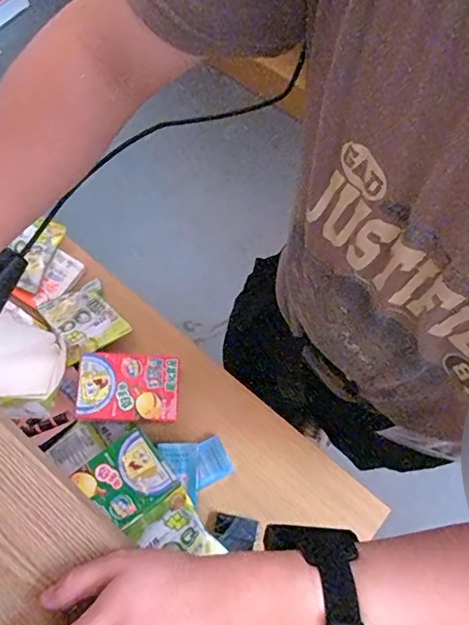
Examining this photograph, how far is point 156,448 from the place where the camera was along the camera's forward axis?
678 millimetres

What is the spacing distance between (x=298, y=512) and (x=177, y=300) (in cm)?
99.0

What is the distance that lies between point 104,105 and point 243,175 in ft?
4.22

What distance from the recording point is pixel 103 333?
736 millimetres

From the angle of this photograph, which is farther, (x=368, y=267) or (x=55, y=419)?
(x=55, y=419)

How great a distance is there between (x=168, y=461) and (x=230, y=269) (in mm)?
1028

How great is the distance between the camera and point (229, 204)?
5.308 ft

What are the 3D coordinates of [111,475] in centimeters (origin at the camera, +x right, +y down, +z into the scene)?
(-15.7, 20.8, 63.4)

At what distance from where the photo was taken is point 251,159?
1.62 meters

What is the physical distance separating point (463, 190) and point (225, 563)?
0.873 feet

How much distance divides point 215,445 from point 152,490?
0.11m

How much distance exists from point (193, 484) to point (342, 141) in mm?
508

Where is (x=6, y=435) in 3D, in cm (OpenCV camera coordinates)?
(-17.7, 9.6, 38.7)

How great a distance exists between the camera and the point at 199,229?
1595mm

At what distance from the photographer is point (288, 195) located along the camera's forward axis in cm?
165.8

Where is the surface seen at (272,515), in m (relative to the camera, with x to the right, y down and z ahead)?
(0.052, 0.274, 0.672)

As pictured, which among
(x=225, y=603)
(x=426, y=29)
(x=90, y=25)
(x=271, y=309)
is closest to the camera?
(x=426, y=29)

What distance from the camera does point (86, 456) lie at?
677mm

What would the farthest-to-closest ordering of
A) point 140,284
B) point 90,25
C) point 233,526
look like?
point 140,284 > point 233,526 > point 90,25

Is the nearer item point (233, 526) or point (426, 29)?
point (426, 29)

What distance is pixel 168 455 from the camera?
2.215ft

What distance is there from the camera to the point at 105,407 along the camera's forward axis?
66.8cm

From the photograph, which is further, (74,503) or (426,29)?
(74,503)
